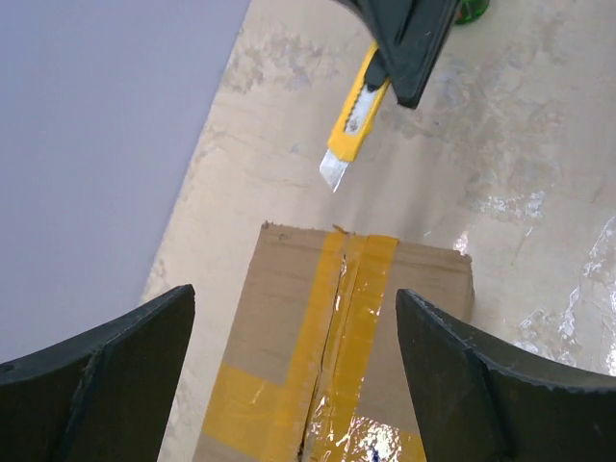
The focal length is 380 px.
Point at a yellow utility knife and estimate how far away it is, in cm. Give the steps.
Pixel: (353, 125)
Edges: (341, 111), (371, 124)
Apparent span = sqrt((371 - 341)**2 + (124 - 111)**2) = 33 px
True span ~ 2.3 cm
Depth = focal length * true span / apparent span = 380 * 2.3 / 33 = 26.5 cm
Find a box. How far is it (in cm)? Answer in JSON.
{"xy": [311, 387], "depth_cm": 23.5}
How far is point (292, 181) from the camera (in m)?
0.503
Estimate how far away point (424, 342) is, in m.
0.111
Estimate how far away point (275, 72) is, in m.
0.571
